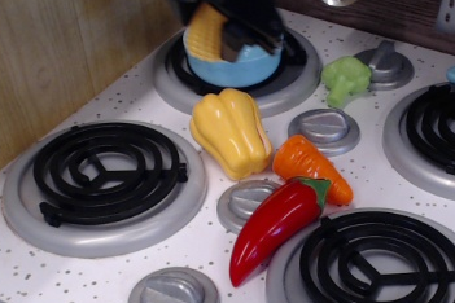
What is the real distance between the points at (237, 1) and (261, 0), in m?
0.014
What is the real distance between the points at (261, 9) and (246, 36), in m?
0.021
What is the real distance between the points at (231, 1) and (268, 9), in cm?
2.2
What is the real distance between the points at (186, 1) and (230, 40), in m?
0.044
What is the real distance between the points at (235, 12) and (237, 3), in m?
0.006
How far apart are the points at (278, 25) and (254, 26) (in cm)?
1.4
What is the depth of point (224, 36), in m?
0.482
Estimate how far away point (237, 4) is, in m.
0.458
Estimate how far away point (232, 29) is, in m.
0.471
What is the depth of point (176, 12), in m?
0.509
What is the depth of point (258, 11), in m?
0.459
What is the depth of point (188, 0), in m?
0.499
